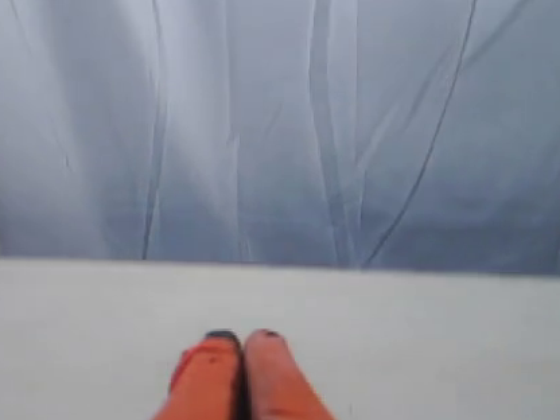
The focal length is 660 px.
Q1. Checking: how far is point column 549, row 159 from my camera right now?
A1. From where the picture was taken, point column 549, row 159 is about 83.1 centimeters away.

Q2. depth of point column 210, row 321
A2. From where the picture was taken, point column 210, row 321 is about 61.3 centimeters away.

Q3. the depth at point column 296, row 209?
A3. In this image, the depth of point column 296, row 209 is roughly 85.5 centimeters.

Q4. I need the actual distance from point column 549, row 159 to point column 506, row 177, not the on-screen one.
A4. The segment joining point column 549, row 159 and point column 506, row 177 has a length of 5.3 centimeters.

